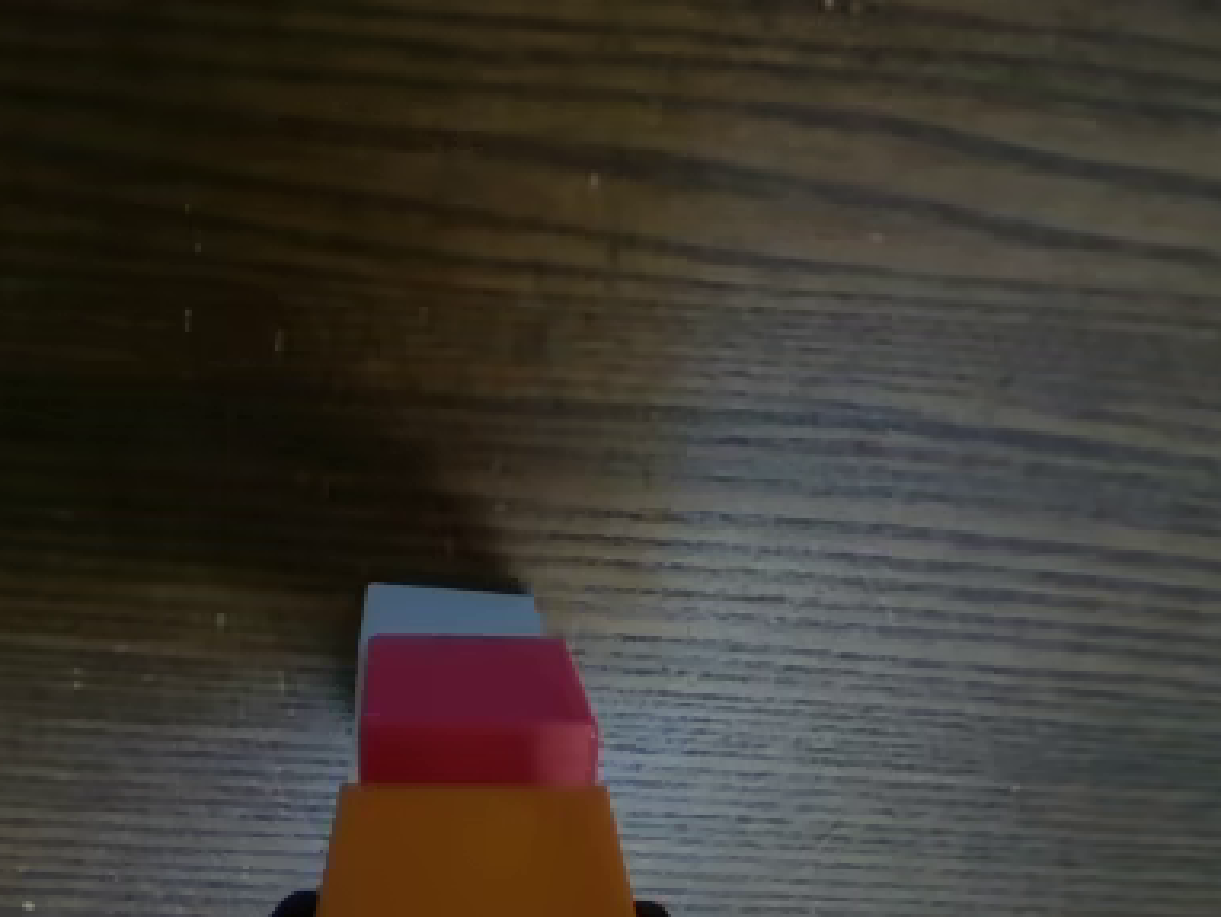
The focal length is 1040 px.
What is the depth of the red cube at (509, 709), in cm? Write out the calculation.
True size ≈ 2.4 cm
Opposite edges: (362, 709), (592, 709)
Size in the image = 592 - 362 = 230 px
Distance = focal length · true size / size in the image = 1040 · 2.4 / 230 = 10.9 cm
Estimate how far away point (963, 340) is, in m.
0.153
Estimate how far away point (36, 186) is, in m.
0.141
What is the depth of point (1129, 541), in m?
0.163
